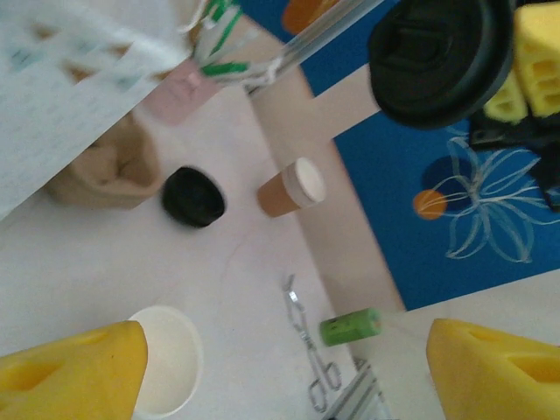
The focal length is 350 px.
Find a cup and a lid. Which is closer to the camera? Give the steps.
Cup: pixel (298, 188), depth ≈ 59.7 cm
Lid: pixel (442, 52), depth ≈ 19.1 cm
Comparison: 19.1 < 59.7
Closer to the camera: lid
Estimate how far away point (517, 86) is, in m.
0.197
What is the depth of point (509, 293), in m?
0.630
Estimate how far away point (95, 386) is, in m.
0.071
